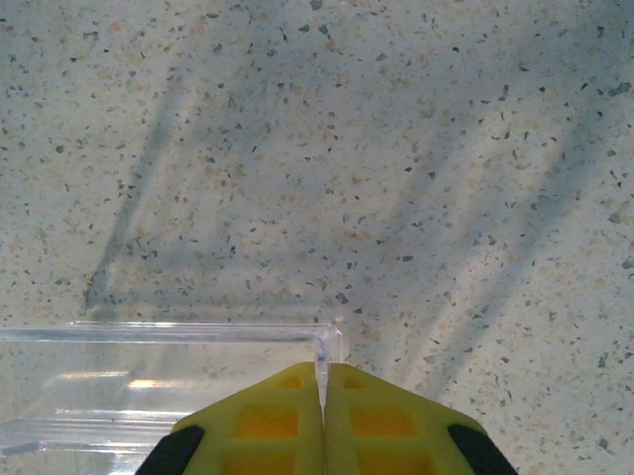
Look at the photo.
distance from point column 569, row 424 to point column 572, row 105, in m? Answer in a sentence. They're about 0.116 metres apart.
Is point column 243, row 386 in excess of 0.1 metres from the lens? Yes
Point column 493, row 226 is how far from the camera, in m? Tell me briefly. Approximately 0.139 metres.
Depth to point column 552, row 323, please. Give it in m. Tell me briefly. 0.140 metres.
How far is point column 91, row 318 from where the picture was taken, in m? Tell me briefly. Close to 0.152 metres.
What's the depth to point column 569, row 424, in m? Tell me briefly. 0.143 metres.
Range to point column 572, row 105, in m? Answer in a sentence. That's 0.133 metres.
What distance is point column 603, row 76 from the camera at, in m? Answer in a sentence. The depth is 0.131 metres.
